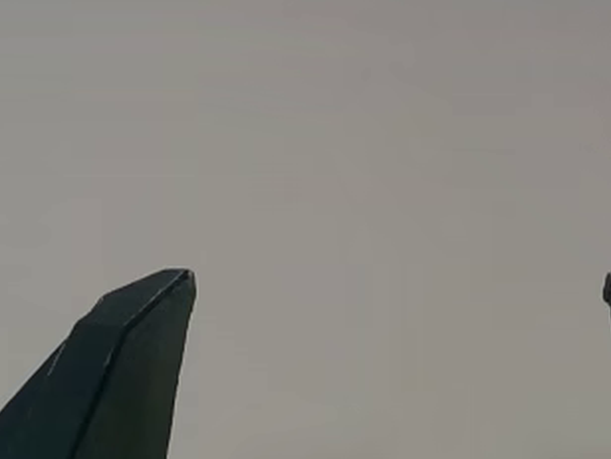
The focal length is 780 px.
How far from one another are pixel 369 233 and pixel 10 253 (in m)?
0.116

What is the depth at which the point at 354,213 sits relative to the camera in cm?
27.0

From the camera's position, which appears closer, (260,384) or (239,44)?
(260,384)

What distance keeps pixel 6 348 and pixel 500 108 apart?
22.3 centimetres

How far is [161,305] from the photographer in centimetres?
10.6

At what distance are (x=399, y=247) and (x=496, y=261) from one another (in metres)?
0.031

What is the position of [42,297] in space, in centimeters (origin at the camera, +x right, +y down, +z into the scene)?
(-7.8, 2.0, 23.3)

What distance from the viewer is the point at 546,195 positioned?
0.282 m

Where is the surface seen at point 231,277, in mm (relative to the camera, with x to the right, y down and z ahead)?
(-23, 15, 242)

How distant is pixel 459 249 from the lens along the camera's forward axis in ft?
0.837

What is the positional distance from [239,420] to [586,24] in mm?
314

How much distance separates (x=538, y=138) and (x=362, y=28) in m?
0.124

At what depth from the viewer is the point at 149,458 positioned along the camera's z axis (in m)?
0.101

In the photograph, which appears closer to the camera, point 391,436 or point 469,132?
point 391,436

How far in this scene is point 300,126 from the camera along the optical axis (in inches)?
12.56

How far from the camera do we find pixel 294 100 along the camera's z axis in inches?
13.26

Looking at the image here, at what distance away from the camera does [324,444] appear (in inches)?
7.52

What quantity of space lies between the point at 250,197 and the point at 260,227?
1.8cm

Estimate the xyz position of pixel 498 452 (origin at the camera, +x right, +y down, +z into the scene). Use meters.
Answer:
(0.047, 0.054, 0.190)

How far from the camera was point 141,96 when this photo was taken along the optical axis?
337 millimetres
